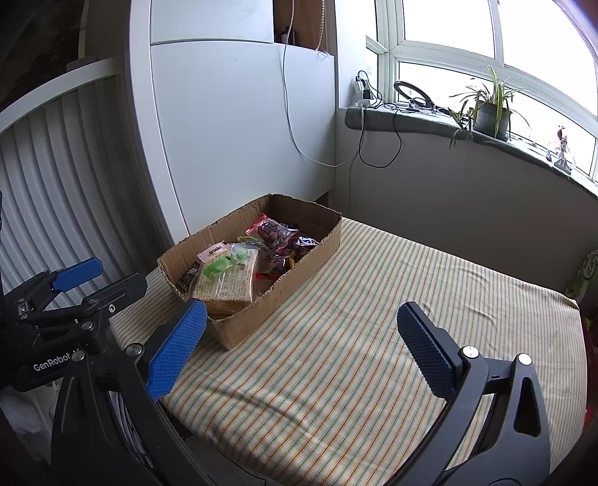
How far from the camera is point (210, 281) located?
0.904 ft

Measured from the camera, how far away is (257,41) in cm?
37.3

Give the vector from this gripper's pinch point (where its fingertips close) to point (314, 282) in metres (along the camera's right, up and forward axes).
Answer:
(0.021, -0.032, 0.207)

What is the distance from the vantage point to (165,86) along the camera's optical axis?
0.893 feet

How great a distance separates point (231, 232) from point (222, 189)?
0.125m

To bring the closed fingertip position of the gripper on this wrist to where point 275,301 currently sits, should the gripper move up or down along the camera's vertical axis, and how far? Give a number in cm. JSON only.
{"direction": "down", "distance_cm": 4.4}

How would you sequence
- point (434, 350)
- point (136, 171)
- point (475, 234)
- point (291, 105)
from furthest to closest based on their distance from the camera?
point (475, 234)
point (291, 105)
point (136, 171)
point (434, 350)

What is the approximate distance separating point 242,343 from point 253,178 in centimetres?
39.4

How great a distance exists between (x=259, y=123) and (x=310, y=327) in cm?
44.5

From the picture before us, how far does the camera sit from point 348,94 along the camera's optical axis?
75.2 centimetres

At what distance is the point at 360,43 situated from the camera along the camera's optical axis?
2.288 feet

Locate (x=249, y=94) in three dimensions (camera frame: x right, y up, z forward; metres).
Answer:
(-0.110, 0.309, 0.428)

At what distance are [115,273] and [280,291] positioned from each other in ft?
1.420

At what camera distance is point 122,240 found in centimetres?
40.8

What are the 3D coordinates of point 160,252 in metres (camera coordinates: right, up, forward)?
(-0.352, -0.042, 0.503)

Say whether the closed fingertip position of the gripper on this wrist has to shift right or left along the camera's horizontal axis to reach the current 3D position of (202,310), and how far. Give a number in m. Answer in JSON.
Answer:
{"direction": "left", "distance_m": 0.048}

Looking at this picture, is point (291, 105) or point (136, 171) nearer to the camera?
point (136, 171)

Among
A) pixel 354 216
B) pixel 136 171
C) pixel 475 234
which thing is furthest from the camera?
pixel 354 216

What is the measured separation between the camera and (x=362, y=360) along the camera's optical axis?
0.228 metres

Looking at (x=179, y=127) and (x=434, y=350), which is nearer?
(x=434, y=350)

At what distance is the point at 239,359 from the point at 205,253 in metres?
0.153

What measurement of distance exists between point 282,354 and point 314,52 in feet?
2.451

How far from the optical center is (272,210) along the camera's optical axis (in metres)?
0.459

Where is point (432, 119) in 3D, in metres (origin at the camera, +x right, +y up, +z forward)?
(0.418, 0.367, 0.573)

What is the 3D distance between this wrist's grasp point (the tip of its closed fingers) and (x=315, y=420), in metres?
0.154

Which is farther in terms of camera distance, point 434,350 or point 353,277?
point 353,277

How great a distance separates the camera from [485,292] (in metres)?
0.280
